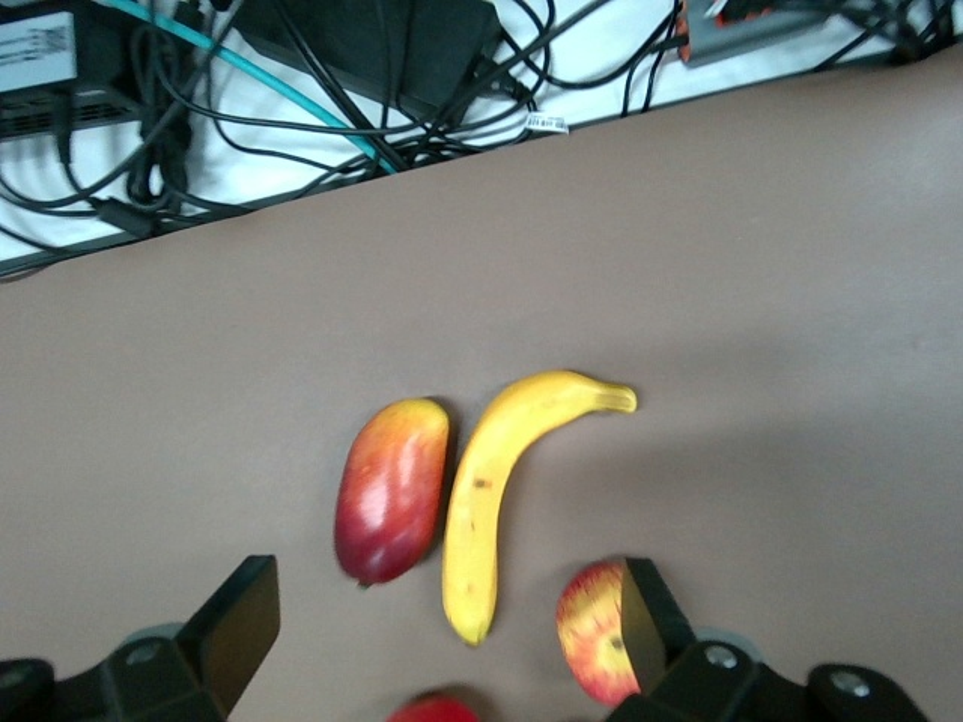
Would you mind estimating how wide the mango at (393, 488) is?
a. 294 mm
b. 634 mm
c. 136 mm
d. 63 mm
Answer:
d
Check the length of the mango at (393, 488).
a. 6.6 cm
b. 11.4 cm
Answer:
b
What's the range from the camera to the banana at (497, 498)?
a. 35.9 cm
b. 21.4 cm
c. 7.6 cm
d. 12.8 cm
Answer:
a
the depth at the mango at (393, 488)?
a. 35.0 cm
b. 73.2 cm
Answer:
a
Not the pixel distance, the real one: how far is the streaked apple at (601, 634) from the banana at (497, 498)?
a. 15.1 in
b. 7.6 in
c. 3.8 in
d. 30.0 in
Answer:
c
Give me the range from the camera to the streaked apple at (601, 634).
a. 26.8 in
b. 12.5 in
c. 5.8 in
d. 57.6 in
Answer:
b
